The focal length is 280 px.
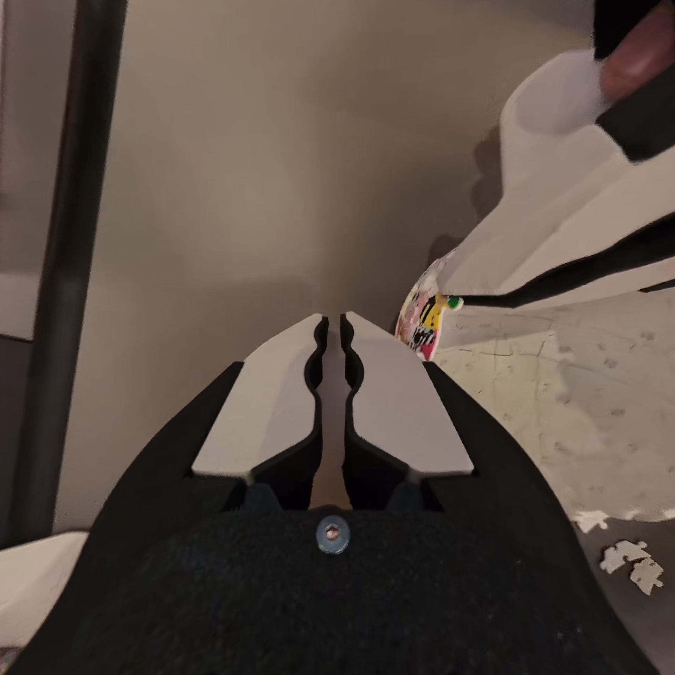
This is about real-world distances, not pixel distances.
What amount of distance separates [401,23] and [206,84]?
119 mm

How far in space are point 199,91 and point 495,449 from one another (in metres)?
0.221

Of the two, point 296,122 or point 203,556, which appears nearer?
point 203,556

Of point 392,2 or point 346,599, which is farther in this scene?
point 392,2

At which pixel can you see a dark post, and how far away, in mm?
(72, 219), 161 mm

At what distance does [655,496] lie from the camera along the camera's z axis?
10.0 cm

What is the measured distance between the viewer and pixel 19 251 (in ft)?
0.523

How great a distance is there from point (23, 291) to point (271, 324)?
0.460 ft

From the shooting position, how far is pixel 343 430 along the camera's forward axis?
0.659ft

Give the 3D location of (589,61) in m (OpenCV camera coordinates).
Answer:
(0.066, -0.072, 0.074)

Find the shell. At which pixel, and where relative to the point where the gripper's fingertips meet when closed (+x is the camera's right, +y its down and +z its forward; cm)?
(529, 383), offset (10.8, 3.5, 1.4)

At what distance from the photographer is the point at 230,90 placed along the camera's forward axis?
0.161m

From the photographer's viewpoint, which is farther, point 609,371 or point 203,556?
point 609,371

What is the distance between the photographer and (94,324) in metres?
0.170

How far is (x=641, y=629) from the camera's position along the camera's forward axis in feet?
0.878

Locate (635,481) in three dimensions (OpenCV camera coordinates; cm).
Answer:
(11.3, 5.5, 10.7)

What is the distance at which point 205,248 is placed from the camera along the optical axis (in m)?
0.172

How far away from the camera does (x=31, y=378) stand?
170 millimetres
